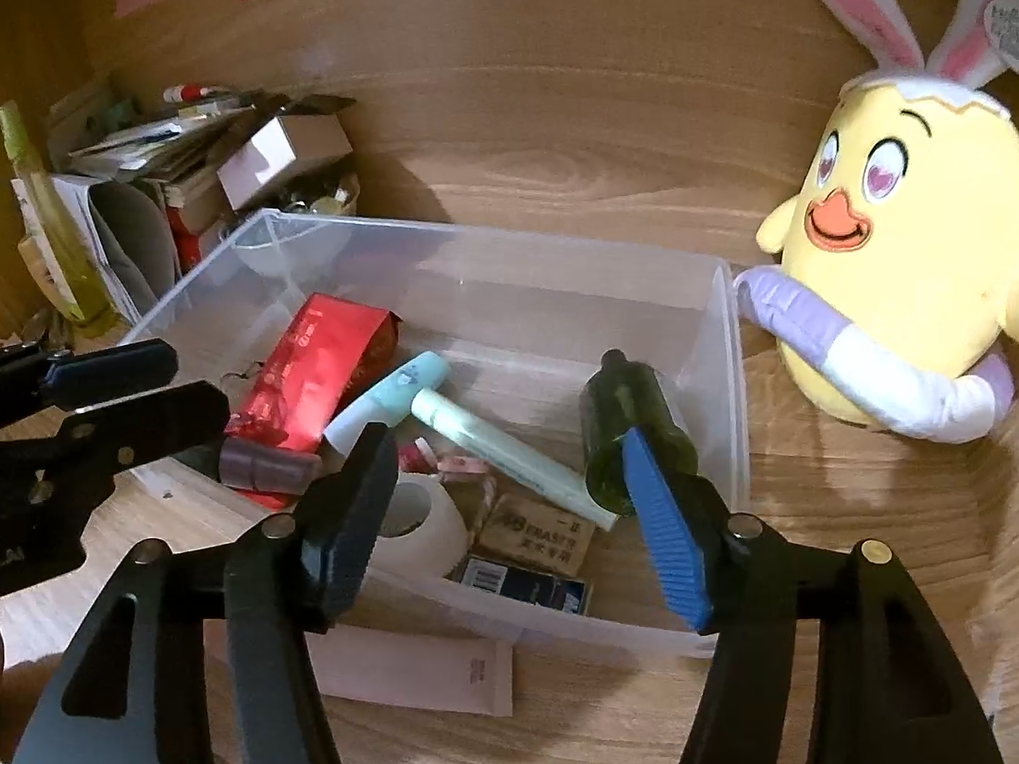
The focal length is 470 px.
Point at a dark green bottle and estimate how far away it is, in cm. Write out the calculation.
Location: (624, 398)
Edges: (584, 450), (670, 407)
Span in the image = sqrt((670 - 584)^2 + (450 - 407)^2) = 96 px
True span ≈ 3.5 cm
Depth = focal length * true span / span in the image = 470 * 3.5 / 96 = 17.1 cm
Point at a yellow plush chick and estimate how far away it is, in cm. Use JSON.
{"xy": [909, 224], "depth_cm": 13.4}
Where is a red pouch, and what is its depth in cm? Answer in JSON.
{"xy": [334, 349], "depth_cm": 23.6}
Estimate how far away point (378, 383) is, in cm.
23.1
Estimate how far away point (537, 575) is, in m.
0.160
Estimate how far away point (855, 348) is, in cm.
14.4
